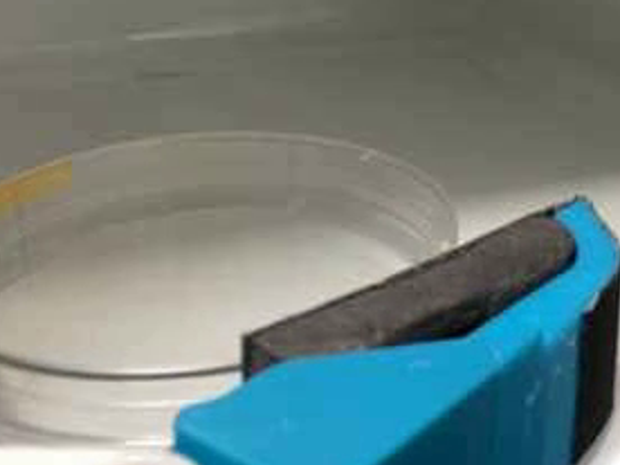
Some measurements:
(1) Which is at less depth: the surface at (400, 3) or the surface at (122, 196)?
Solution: The surface at (122, 196).
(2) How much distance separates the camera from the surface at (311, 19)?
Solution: That's 15.0 inches.
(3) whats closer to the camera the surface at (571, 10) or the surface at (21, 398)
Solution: The surface at (21, 398) is the nearer one.
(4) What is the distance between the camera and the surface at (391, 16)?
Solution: It's 15.2 inches away.
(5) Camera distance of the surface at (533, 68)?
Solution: Estimated at 12.8 inches.
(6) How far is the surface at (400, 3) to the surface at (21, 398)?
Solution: Just about 10.2 inches.
